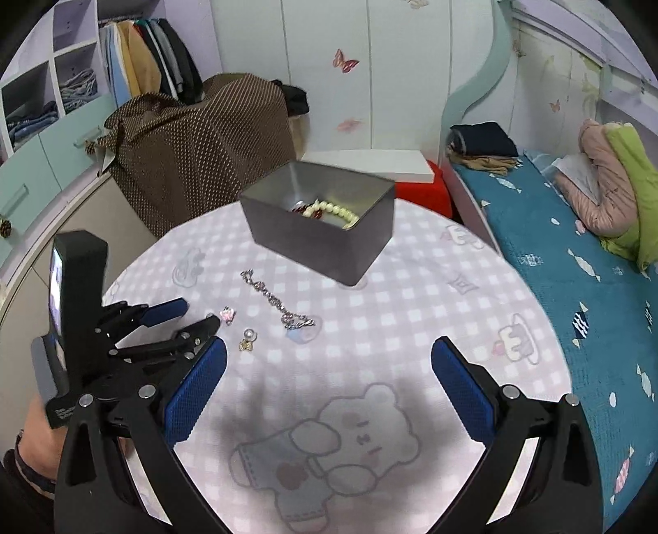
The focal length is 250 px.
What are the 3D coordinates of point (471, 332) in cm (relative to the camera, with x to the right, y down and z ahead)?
(12.2, 5.6, 18.9)

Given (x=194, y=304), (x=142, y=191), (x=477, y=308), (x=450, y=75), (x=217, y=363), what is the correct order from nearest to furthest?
(x=217, y=363) → (x=477, y=308) → (x=194, y=304) → (x=142, y=191) → (x=450, y=75)

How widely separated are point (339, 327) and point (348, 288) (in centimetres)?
4.2

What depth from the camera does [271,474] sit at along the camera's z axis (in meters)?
0.129

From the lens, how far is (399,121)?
1.110 metres

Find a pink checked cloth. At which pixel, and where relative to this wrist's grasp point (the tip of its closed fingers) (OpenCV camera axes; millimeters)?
(411, 312), offset (71, 3, 82)

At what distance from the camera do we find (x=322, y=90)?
1.036 metres

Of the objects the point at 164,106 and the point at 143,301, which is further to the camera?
the point at 164,106

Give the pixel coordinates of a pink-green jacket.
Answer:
(609, 193)

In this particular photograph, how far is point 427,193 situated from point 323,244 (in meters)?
0.977

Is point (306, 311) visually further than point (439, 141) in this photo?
No

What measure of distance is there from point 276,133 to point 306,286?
0.766 m

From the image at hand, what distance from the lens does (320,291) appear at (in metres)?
0.239

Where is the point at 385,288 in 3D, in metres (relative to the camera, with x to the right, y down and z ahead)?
(0.053, 0.019, 0.233)

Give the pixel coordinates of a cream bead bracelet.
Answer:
(333,210)

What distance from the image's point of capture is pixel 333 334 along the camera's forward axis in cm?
20.6

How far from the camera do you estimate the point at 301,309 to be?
0.227m

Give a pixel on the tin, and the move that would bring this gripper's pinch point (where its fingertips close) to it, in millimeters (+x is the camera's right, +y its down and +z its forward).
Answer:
(321, 242), offset (-8, -58, 89)

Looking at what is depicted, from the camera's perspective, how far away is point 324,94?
105.0 cm

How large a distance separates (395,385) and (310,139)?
132.9 centimetres

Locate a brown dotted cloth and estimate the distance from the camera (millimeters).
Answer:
[198,148], 534 millimeters

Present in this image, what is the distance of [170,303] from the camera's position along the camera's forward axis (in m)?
0.213

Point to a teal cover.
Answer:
(576, 255)
